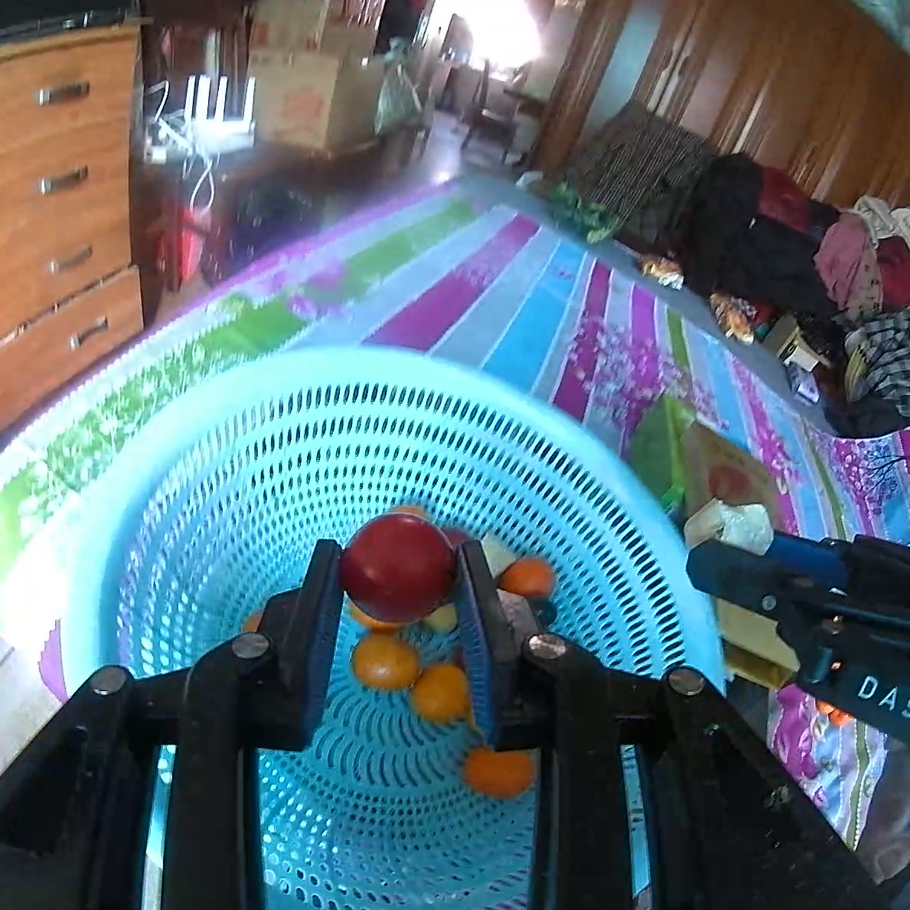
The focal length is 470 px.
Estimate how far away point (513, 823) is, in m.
0.205
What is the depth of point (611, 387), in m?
0.590
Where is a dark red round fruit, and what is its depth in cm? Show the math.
Location: (399, 560)
Edge pixels: (355, 602), (441, 533)
Apparent size = sqrt((441 - 355)**2 + (602 - 533)**2) = 110 px
True size ~ 2.8 cm
Depth = focal length * true size / apparent size = 470 * 2.8 / 110 = 12.0 cm
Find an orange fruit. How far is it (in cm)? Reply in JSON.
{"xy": [442, 692], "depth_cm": 24.2}
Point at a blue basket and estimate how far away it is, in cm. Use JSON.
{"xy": [208, 515], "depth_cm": 25.5}
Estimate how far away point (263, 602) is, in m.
0.277
